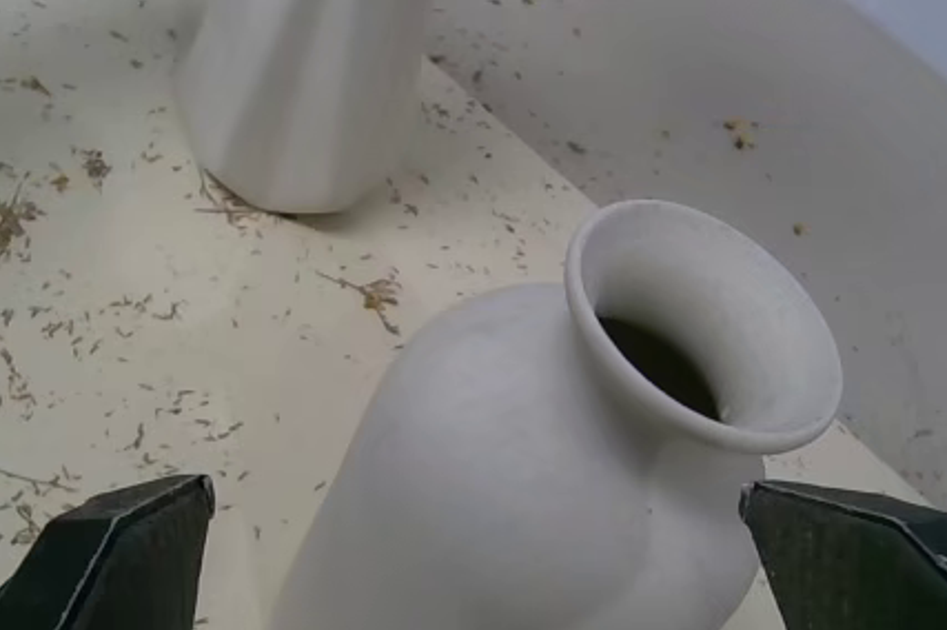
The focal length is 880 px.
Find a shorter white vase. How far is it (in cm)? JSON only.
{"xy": [542, 529], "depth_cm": 12.7}
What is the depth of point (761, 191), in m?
0.419
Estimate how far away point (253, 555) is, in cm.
22.7
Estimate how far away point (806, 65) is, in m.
0.519
